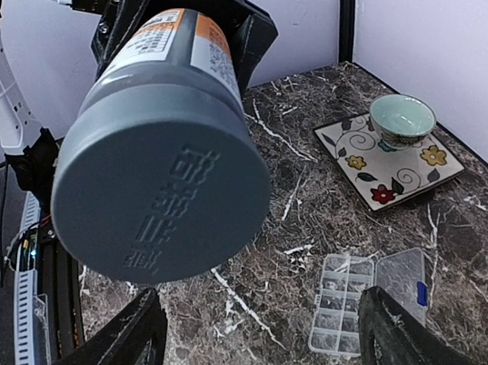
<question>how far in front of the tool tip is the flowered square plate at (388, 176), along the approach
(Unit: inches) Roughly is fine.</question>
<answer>14in</answer>
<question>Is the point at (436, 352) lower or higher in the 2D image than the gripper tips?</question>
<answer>lower</answer>
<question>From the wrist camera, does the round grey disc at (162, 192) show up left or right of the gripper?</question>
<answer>left</answer>
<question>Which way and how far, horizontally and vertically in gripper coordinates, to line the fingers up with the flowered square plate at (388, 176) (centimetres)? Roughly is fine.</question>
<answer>right by 20cm; down by 16cm</answer>
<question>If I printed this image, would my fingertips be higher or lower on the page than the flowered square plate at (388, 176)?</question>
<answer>lower</answer>
